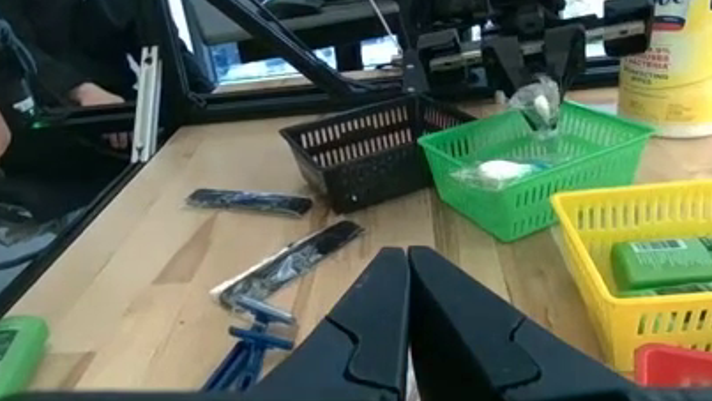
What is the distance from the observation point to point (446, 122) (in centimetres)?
55.7

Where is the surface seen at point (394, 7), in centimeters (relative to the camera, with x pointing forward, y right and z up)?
(101.6, 7.1, 34.7)

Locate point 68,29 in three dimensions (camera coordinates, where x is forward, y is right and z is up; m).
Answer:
(1.461, -0.744, 0.444)

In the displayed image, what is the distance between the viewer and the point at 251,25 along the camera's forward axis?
27.96 inches

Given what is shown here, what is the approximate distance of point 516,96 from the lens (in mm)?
437

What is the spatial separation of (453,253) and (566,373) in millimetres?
366

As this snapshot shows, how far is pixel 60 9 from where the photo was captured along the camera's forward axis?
144.1 centimetres

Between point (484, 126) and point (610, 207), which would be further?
point (484, 126)

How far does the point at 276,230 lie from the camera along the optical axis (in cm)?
48.5

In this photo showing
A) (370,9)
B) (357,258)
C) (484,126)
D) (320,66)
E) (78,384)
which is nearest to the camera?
(78,384)

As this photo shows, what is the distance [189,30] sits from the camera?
750mm

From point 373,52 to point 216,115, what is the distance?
40.1 cm

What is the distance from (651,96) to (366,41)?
0.60m

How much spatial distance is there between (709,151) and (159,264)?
1.608 ft

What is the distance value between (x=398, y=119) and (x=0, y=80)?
21.78 inches

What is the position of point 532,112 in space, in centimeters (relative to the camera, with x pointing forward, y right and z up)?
(42.6, 13.2, 6.6)

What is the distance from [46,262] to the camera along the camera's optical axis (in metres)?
0.48

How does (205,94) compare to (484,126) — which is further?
(205,94)

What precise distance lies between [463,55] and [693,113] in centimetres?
23.4

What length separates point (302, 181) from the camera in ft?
1.85

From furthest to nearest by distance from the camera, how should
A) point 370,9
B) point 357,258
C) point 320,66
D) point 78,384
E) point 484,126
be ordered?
point 370,9 → point 320,66 → point 484,126 → point 357,258 → point 78,384

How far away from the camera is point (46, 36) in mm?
1441

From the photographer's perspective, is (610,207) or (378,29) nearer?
(610,207)
